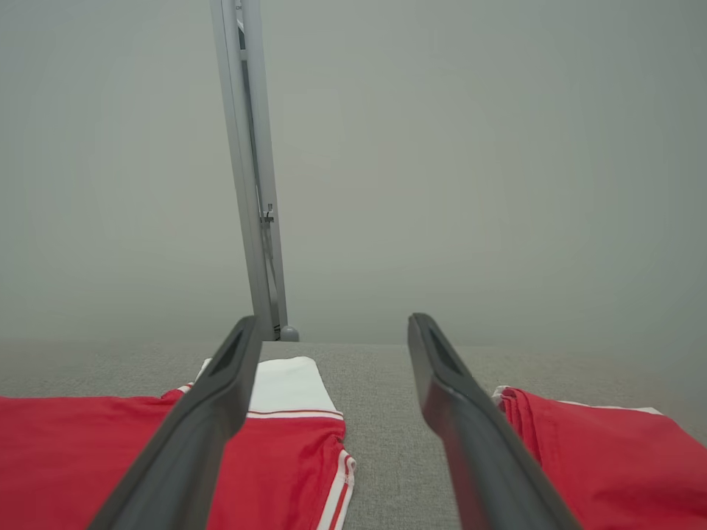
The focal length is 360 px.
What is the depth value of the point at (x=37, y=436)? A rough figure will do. About 29 cm
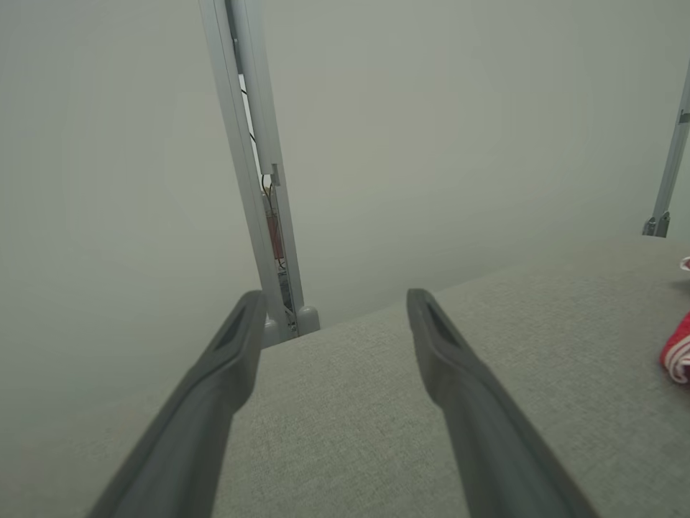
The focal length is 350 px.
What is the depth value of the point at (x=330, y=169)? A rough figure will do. About 59 cm
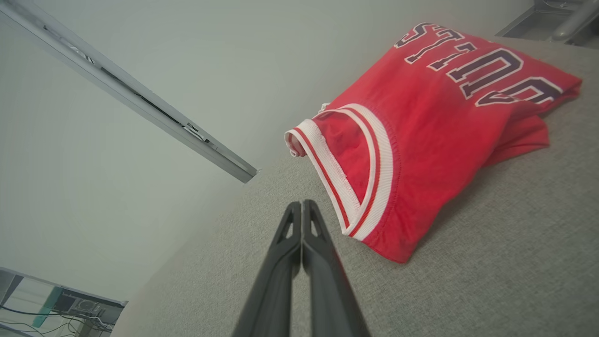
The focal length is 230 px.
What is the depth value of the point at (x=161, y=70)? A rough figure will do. About 60 cm
